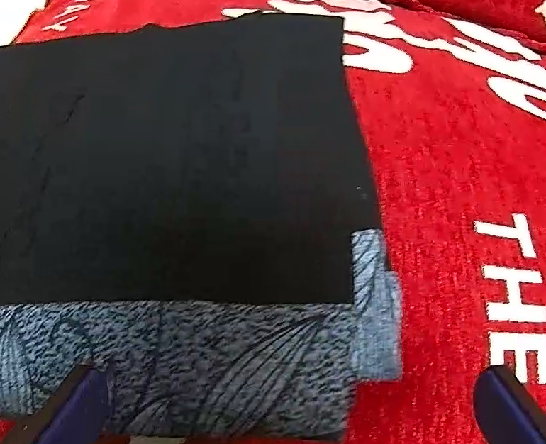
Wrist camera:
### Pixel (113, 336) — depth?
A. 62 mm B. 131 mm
B. 131 mm

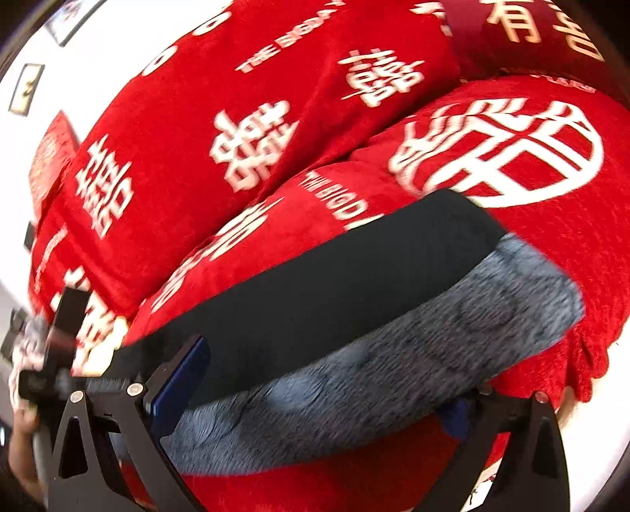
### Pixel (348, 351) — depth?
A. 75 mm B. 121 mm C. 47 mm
B. 121 mm

